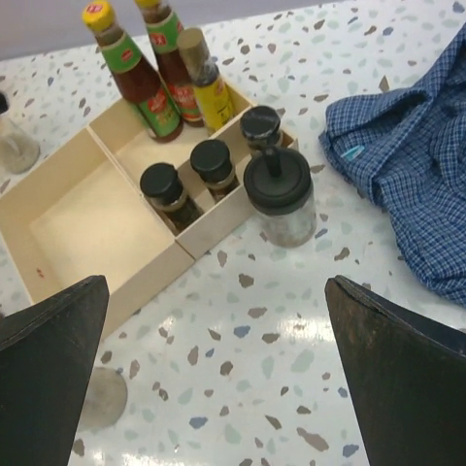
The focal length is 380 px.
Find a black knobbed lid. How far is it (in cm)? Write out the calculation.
Pixel: (276, 179)
Endpoints: (244, 181), (311, 181)
Size in the image = 311 - 244 = 67 px
Physical size ~ 6.1 cm
Depth = focal length * physical size / size in the image = 380 * 6.1 / 67 = 34.6 cm
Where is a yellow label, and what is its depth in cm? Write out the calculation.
Pixel: (214, 99)
Endpoints: (201, 110), (230, 99)
Size in the image = sqrt((230 - 201)**2 + (110 - 99)**2) = 31 px
Physical size ~ 3.7 cm
Depth = focal length * physical size / size in the image = 380 * 3.7 / 31 = 45.4 cm
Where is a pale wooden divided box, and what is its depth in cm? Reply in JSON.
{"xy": [76, 220], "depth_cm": 53.6}
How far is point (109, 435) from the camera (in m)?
0.413
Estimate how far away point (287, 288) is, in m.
0.420
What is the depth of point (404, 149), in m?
0.395
